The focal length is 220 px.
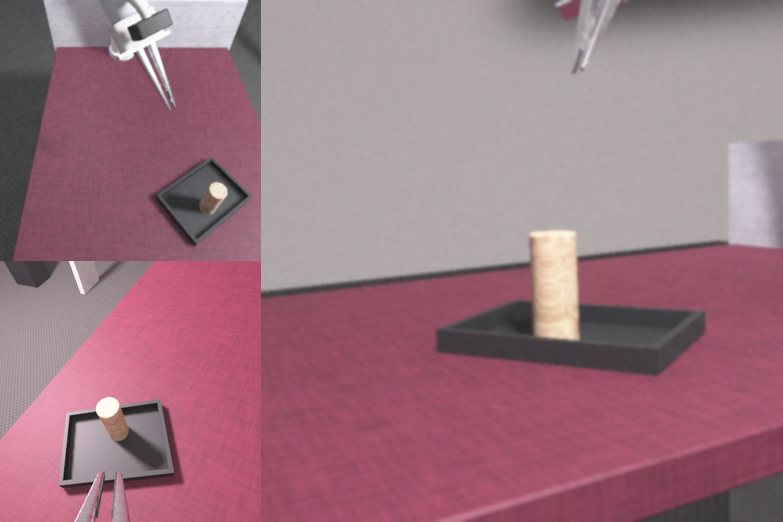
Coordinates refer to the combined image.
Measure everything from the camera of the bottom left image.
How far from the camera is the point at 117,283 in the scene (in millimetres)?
1843

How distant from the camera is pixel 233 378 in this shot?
1.456ft

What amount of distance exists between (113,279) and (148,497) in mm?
1921

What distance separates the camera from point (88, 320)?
5.289ft

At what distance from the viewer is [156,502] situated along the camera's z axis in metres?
0.342

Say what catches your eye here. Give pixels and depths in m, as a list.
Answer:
- tray (112, 454): 0.390 m
- cylinder (113, 418): 0.336 m

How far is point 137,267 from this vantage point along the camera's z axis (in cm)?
194.2

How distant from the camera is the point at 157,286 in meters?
0.668

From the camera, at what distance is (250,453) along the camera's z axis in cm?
36.1

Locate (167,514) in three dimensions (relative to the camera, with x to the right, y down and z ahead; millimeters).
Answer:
(53, 178, 332)

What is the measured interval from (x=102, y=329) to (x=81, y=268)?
4.554 ft

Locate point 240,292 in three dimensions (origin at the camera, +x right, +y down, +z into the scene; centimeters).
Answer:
(29.1, -26.2, 59.0)

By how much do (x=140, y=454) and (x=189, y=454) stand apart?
8.1 cm

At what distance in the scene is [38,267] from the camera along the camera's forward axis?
195.4 cm
